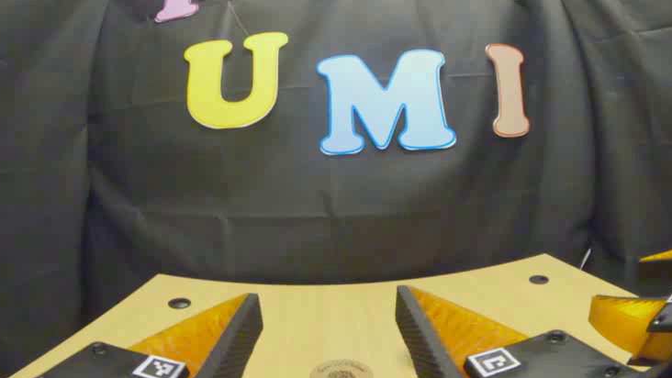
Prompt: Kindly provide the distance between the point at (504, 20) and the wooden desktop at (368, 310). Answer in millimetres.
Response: Roughly 934 millimetres

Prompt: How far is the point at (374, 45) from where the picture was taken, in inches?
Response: Roughly 24.9 inches

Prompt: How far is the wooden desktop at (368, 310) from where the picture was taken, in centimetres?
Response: Roughly 54.9 centimetres

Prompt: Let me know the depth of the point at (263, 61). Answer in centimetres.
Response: Roughly 64.1 centimetres

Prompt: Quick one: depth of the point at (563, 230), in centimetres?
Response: Roughly 70.1 centimetres

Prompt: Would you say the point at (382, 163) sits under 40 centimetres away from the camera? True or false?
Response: False

